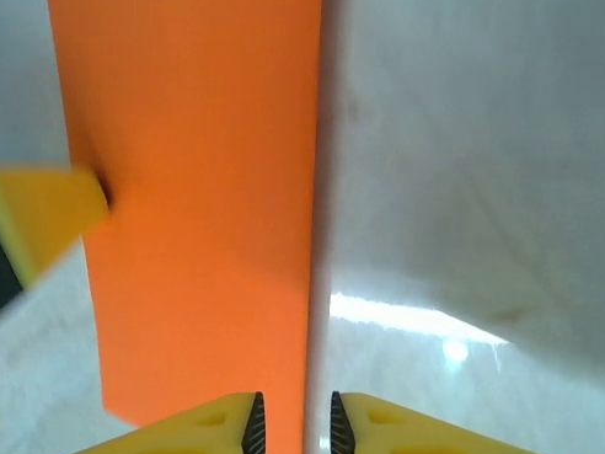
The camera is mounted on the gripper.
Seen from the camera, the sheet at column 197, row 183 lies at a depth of 13.4 cm.
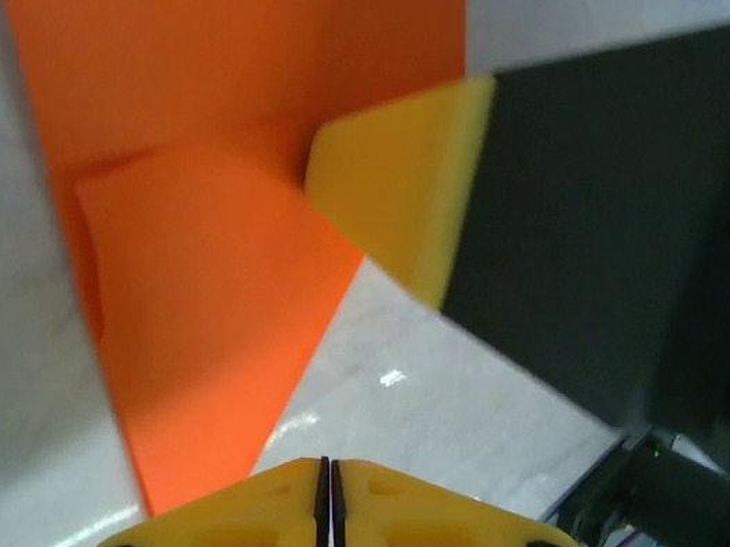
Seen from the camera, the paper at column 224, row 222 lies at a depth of 9.9 cm.
